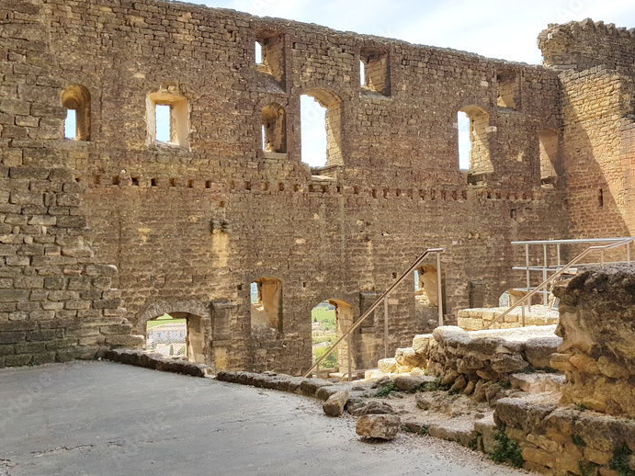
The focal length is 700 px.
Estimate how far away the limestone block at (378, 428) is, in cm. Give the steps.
Endpoints: (355, 424), (400, 428)
Physical span ≈ 29.1 cm
Span in the image = √((400 - 355)² + (428 - 424)²) = 45 px
Depth = focal length × physical span / span in the image = 700 × 29.1 / 45 = 452.7 cm
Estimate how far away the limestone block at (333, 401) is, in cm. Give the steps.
Endpoints: (348, 391), (326, 415)
Physical span ≈ 24.2 cm
Span in the image = √((348 - 326)² + (415 - 391)²) = 33 px
Depth = focal length × physical span / span in the image = 700 × 24.2 / 33 = 513.3 cm
